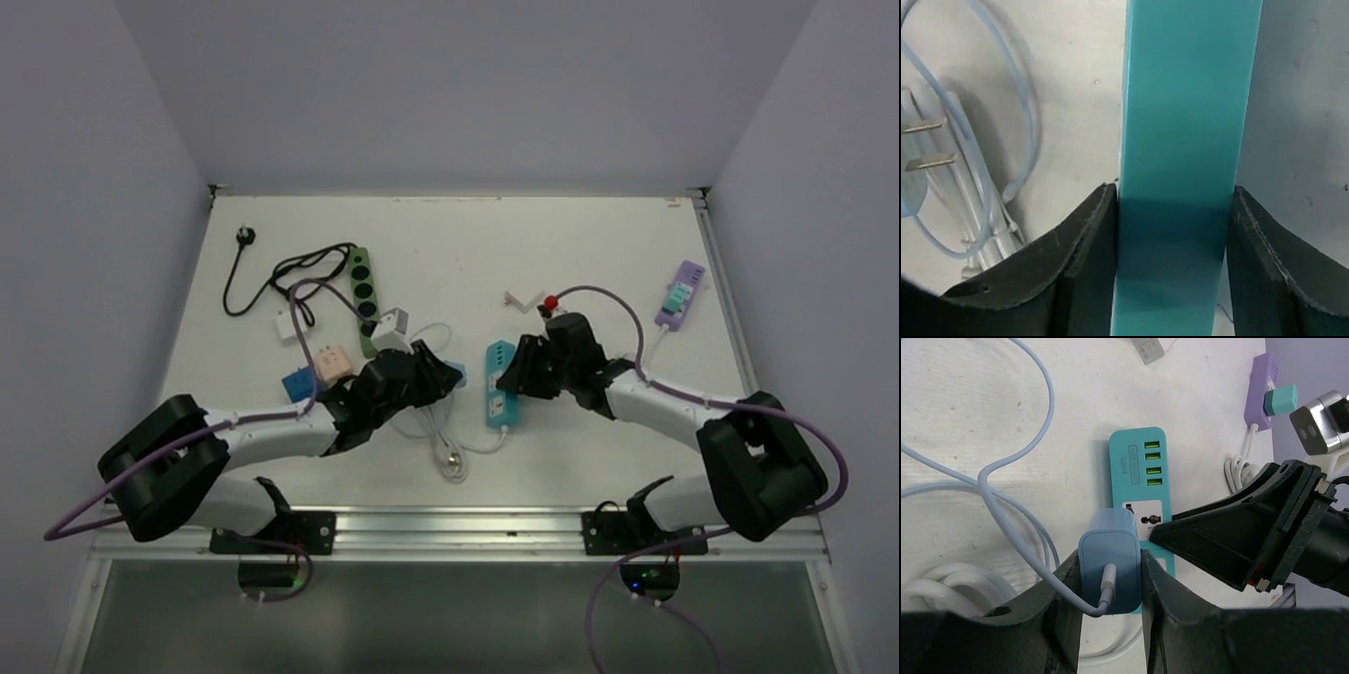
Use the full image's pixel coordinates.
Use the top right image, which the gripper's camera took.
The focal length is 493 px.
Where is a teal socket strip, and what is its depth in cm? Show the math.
Position in the image: (1193, 19)
Opposite edges: (1123, 128), (1241, 136)
Size in pixels = sqrt((1241 - 1123)**2 + (136 - 128)**2) = 118 px
True size ~ 3.0 cm
Depth = focal length * true size / size in pixels = 493 * 3.0 / 118 = 12.5 cm
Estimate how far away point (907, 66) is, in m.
0.273
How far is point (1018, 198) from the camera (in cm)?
25.0
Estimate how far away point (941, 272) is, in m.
0.314
